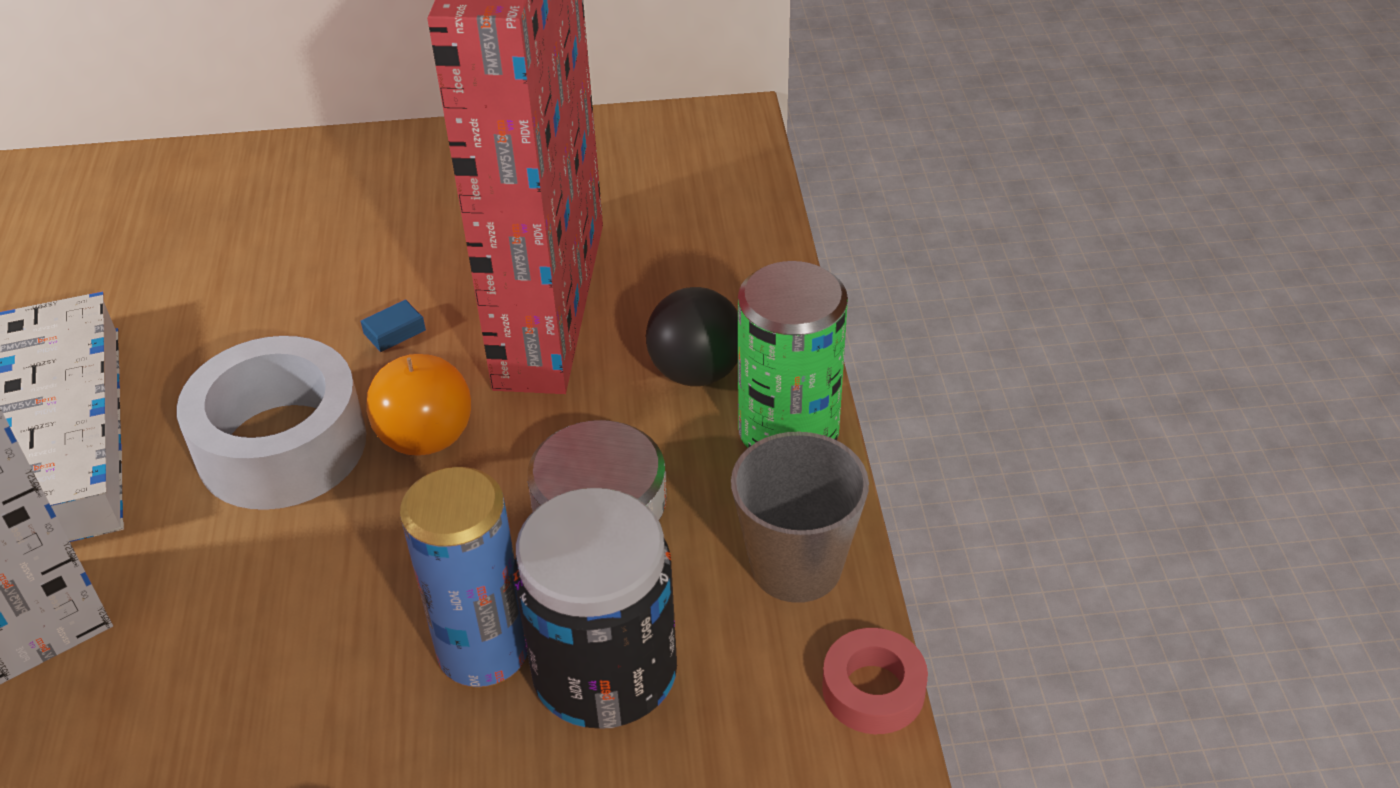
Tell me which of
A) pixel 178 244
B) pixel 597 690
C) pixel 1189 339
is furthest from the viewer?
pixel 1189 339

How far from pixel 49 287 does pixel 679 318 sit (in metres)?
0.49

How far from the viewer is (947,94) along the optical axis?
239.7cm

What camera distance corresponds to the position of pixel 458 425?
0.92m

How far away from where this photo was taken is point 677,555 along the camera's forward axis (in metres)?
0.88

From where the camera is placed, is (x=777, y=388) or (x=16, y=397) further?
(x=16, y=397)

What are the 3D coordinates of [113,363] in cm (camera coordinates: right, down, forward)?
(-40.7, -2.1, 100.3)

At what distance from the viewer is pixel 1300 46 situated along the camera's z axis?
2.48 meters

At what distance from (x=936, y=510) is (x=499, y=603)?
106.6 centimetres

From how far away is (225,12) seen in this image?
3.728ft

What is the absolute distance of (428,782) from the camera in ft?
2.55

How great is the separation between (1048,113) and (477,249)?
1.66 metres

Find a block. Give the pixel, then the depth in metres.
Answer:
[393, 325], 1.014 metres

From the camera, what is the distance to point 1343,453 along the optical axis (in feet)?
5.95

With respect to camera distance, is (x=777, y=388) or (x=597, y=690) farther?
(x=777, y=388)

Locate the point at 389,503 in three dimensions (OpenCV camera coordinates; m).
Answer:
(-0.197, 0.069, 0.918)

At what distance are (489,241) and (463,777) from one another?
32.2cm

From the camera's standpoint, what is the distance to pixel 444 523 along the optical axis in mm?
730
